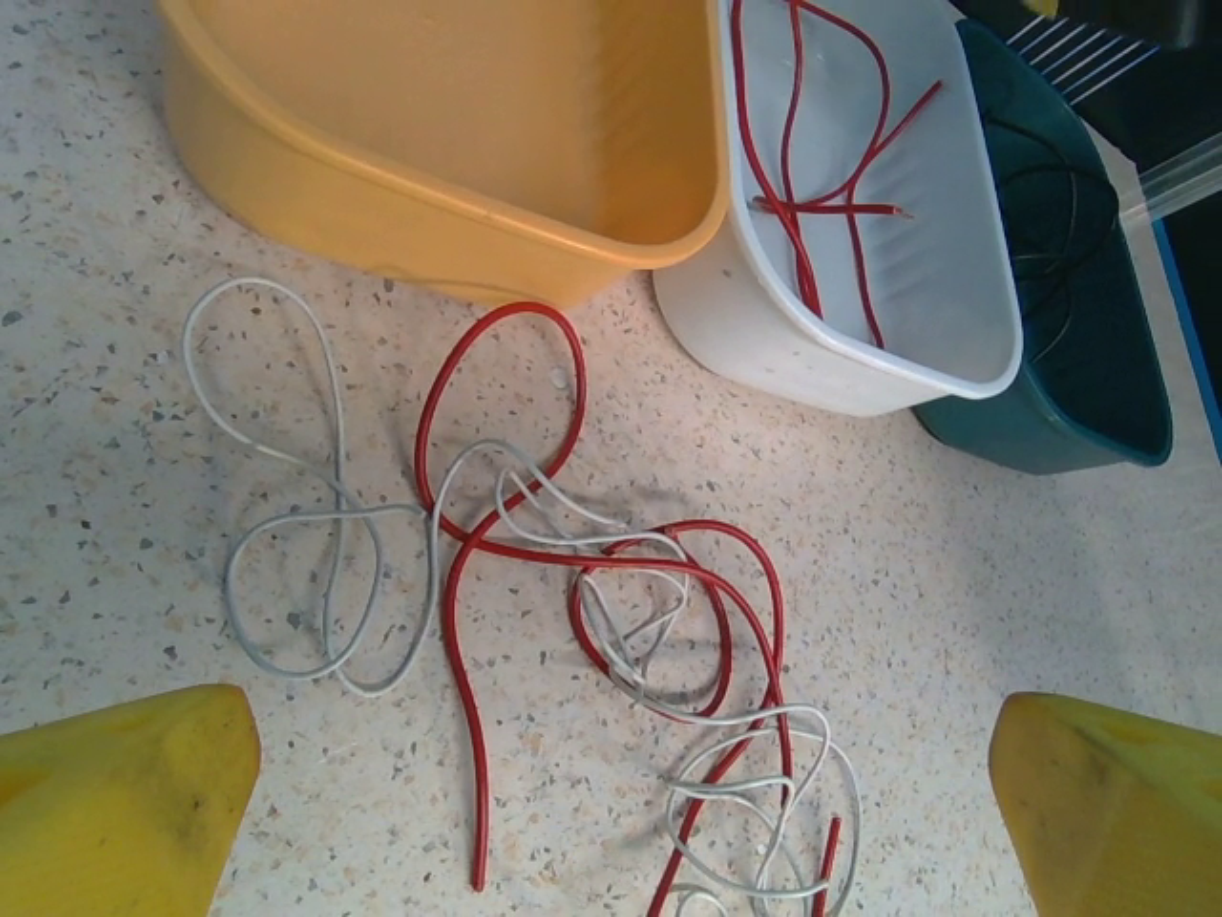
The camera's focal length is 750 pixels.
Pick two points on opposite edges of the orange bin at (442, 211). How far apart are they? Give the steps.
Actual span ~ 15.6 cm
Opposite edges: (180, 153), (726, 153)
Apparent span = 726 - 180 = 546 px
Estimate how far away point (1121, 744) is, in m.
0.074
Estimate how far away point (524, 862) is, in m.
0.204
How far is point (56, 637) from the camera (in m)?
0.161
